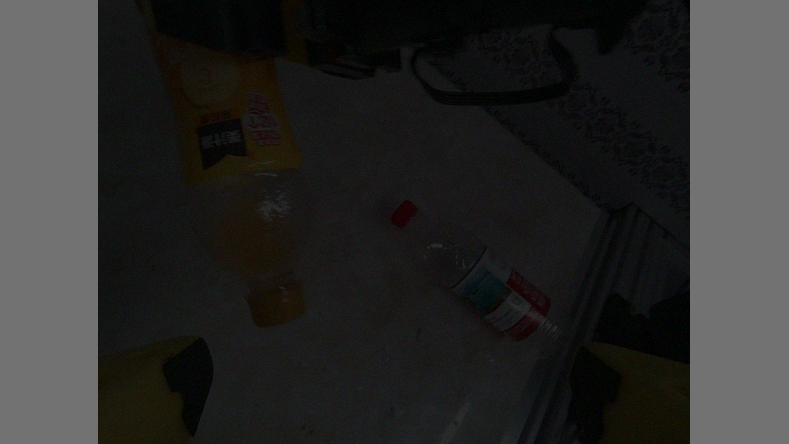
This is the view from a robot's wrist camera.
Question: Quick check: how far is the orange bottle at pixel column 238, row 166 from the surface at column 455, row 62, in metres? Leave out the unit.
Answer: 0.608

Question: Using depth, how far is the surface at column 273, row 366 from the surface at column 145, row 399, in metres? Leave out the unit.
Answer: 0.272

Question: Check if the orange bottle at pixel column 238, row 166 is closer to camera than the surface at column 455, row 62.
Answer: yes

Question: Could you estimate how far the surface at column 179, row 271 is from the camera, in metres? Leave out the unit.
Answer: 0.333

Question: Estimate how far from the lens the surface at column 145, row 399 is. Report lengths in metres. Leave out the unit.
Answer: 0.071

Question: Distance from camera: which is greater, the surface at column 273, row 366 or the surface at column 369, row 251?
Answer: surface at column 369, row 251

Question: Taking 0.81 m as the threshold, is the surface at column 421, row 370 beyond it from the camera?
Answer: no

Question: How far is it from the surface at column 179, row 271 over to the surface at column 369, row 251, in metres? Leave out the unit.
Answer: 0.189

